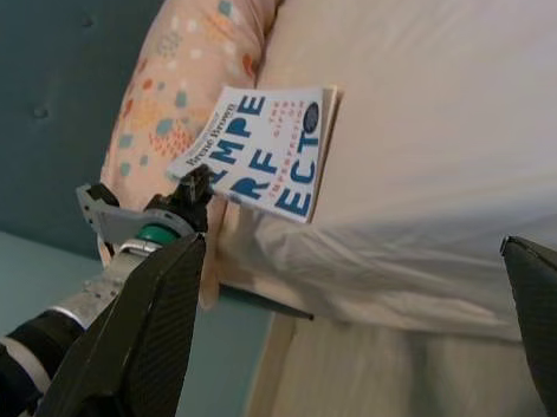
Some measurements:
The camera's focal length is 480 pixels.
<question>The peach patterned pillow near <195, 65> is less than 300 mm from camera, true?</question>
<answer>no</answer>
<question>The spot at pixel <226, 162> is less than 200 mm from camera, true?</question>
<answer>no</answer>
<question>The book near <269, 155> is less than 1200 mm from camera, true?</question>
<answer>yes</answer>
